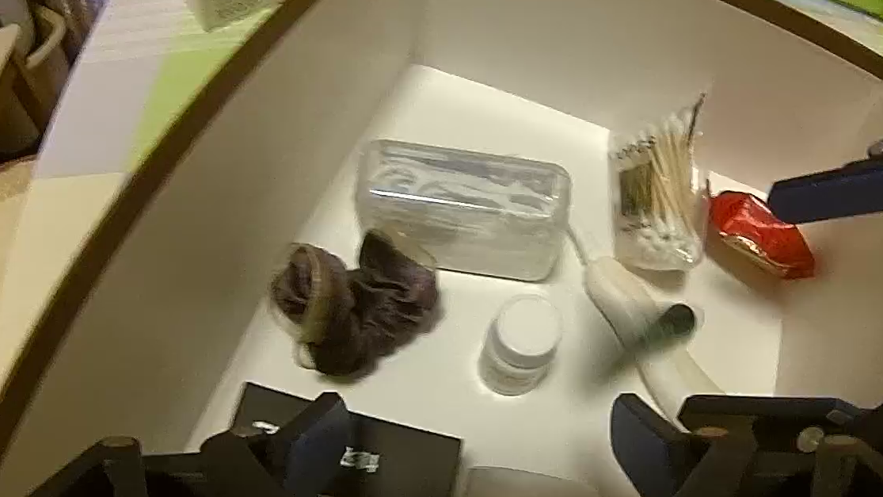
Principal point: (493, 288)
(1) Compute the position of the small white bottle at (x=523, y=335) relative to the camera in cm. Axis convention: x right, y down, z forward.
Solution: (1.5, 2.7, 21.2)
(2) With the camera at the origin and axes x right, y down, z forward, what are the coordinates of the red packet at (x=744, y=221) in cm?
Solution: (12.5, -1.9, 26.3)
